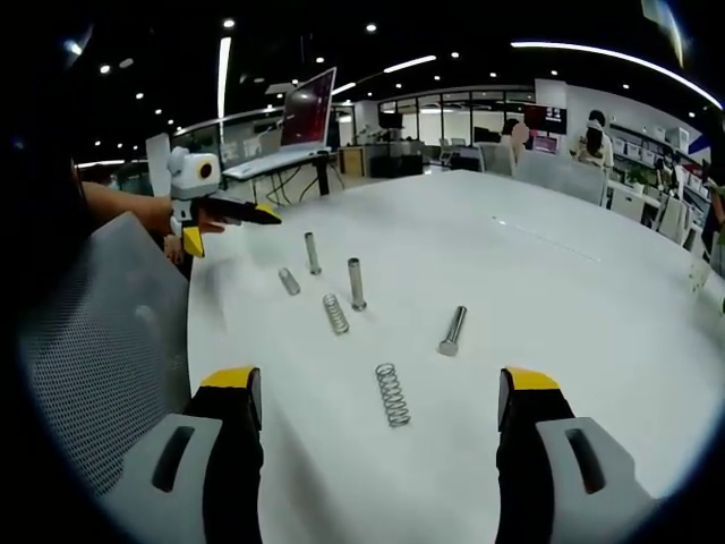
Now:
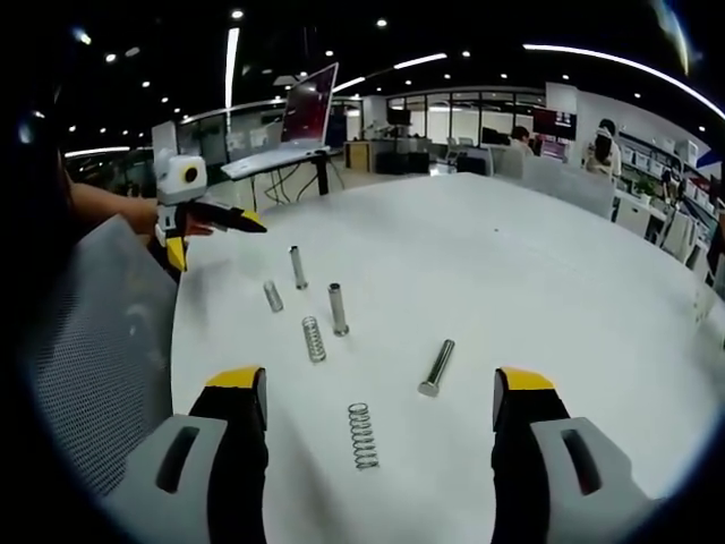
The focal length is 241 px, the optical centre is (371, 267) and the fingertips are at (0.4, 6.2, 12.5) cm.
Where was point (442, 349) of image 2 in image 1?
[455, 314]
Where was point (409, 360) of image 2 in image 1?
[425, 327]
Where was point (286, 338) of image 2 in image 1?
[305, 317]
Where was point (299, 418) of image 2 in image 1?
[325, 390]
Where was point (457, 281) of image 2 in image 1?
[461, 261]
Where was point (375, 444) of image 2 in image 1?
[404, 403]
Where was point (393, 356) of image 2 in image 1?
[411, 324]
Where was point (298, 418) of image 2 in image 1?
[324, 390]
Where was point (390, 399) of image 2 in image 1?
[413, 360]
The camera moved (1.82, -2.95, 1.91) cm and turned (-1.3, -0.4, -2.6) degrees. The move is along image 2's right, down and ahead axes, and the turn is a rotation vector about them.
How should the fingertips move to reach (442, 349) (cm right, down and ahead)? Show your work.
Same point in image 1: (455, 314)
Lens distortion: too large to triangulate
Depth: about 20.5 cm
Right of the camera: about 6.5 cm
Down from the camera: about 7.6 cm
Offset = (right, down, depth) - fingertips = (6.5, 7.6, 20.5) - (0.4, 6.2, 12.5) = (6.1, 1.4, 8.0) cm
Between the fingers? no
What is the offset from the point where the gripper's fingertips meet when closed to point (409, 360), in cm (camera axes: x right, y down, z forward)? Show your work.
Same point in image 1: (425, 327)
Lens distortion: too large to triangulate
Depth: about 20.5 cm
Right of the camera: about 3.4 cm
Down from the camera: about 8.5 cm
Offset = (right, down, depth) - fingertips = (3.4, 8.5, 20.5) - (0.4, 6.2, 12.5) = (3.0, 2.3, 8.0) cm
Between the fingers? no
